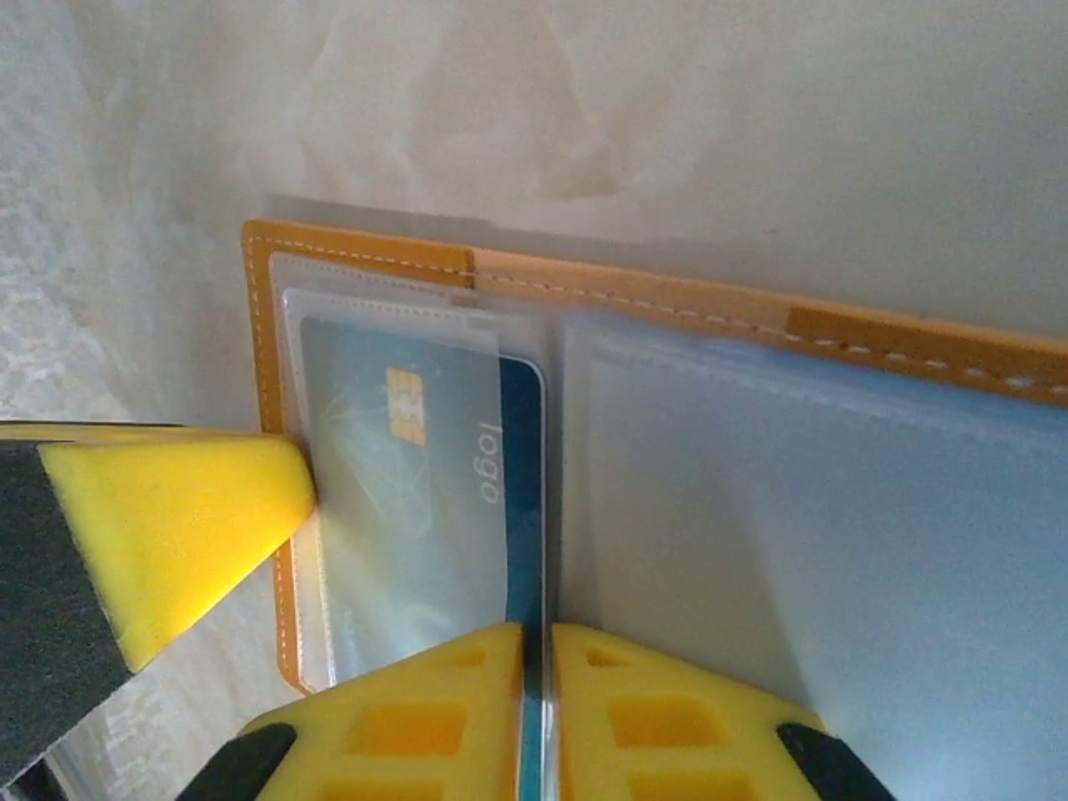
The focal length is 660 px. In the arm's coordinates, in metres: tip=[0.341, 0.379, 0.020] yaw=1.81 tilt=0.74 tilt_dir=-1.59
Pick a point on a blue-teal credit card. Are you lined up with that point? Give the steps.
Blue-teal credit card: pixel (424, 429)
Going straight down, the gripper lands at: (562, 637)
Gap right in the image ≈ -0.026 m
Gap up in the image ≈ 0.028 m
Image right, in the arm's axes = (cos(yaw), sin(yaw)) = (cos(1.81), sin(1.81)) = (-0.237, 0.972)
Image up, in the arm's axes = (-sin(yaw), cos(yaw)) = (-0.972, -0.237)
Move = gap right × image right + gap up × image up = -0.026 × (-0.237, 0.972) + 0.028 × (-0.972, -0.237) = (-0.021, -0.032) m
Goal = tip + move = (0.341, 0.379) + (-0.021, -0.032) = (0.320, 0.347) m
Distance to move = √((-0.021)² + (-0.032)²) = 0.038 m
Lined up (within 0.02 m)? 0.038 ≥ 0.02, so no
